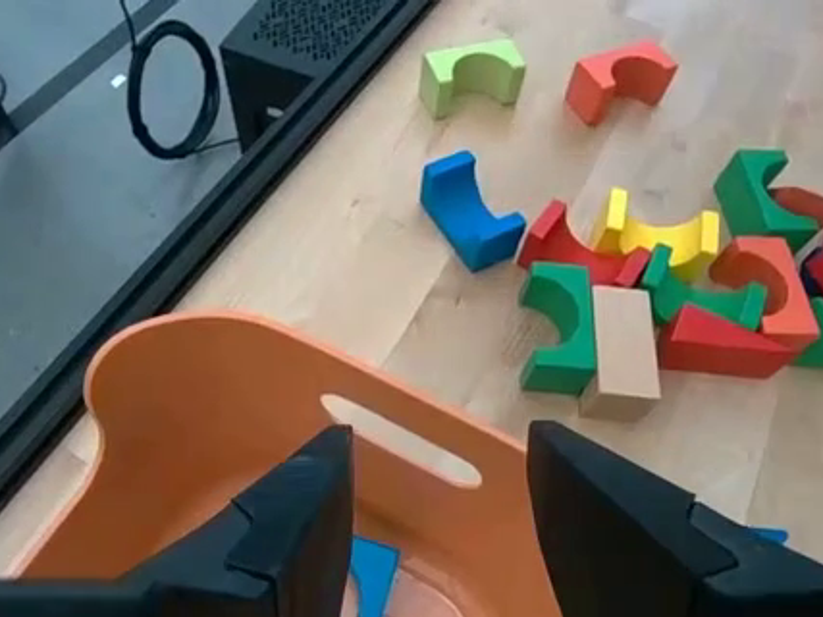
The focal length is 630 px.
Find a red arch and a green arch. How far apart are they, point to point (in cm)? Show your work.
Red arch: at (623, 80), depth ~ 41.7 cm
Green arch: at (469, 74), depth ~ 40.8 cm
Gap in the image plane ~ 10.5 cm
Depth gap = 41.7 - 40.8 = 0.9 cm
Distance = sqrt(gap in the image plane**2 + depth gap**2) = sqrt(10.5**2 + 0.9**2) = 10.5 cm
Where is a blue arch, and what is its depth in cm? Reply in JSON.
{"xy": [469, 209], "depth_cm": 36.2}
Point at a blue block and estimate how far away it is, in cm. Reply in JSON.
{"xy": [372, 579], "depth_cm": 24.5}
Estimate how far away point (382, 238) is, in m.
0.36
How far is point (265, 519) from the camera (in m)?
0.07
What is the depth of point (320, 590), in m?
0.08
